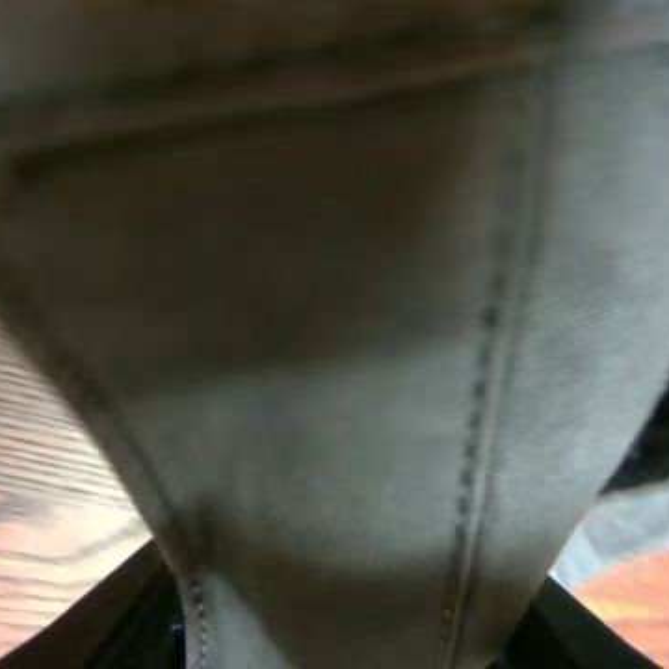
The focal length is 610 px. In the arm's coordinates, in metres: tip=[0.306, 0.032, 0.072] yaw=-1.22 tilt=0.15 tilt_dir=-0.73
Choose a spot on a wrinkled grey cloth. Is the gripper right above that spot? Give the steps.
Wrinkled grey cloth: at (346, 229)
Where the gripper would land: (299, 345)
Offset right in the image ≈ 0.012 m
Offset up in the image ≈ 0.035 m
Image right, in the arm's axes = (cos(yaw), sin(yaw)) = (cos(-1.22), sin(-1.22)) = (0.344, -0.939)
Image up, in the arm's axes = (-sin(yaw), cos(yaw)) = (0.939, 0.344)
Move = offset right × image right + offset up × image up = 0.012 × (0.344, -0.939) + 0.035 × (0.939, 0.344) = (0.037, 0.001) m
Goal = tip + move = (0.306, 0.032) + (0.037, 0.001) = (0.343, 0.033) m
Distance to move = √(0.037² + 0.001²) = 0.037 m
Lined up (within 0.02 m)? 0.037 ≥ 0.02, so no
